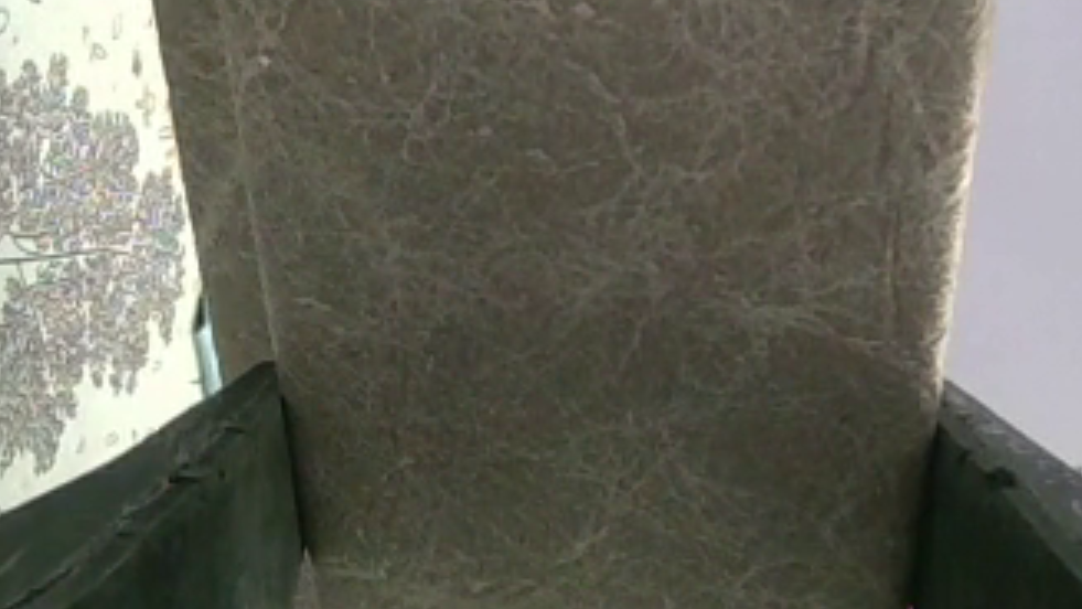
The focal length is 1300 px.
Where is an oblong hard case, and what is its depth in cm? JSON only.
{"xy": [610, 87], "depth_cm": 10.8}
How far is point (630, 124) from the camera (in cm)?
10.9
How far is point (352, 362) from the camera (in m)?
0.124
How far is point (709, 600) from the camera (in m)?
0.131
